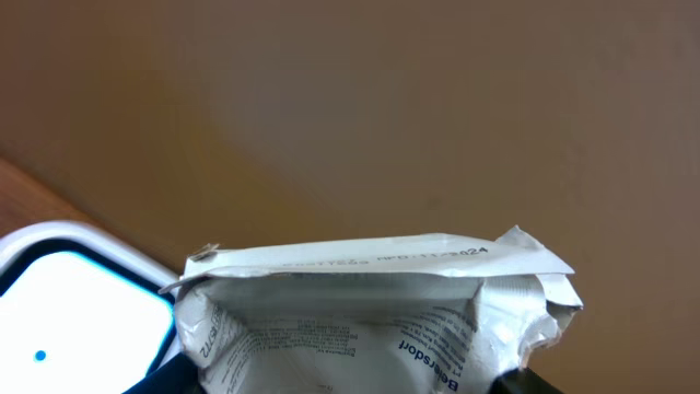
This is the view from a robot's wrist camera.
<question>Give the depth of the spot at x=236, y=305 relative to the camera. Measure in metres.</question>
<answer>0.067 m or so.</answer>
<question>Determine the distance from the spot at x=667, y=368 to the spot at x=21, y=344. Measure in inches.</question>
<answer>Best guess: 17.4 in.</answer>
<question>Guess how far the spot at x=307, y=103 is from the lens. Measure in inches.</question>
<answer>The camera is 7.4 in from the spot at x=307, y=103.</answer>
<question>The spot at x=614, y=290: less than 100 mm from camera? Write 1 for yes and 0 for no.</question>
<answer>0</answer>
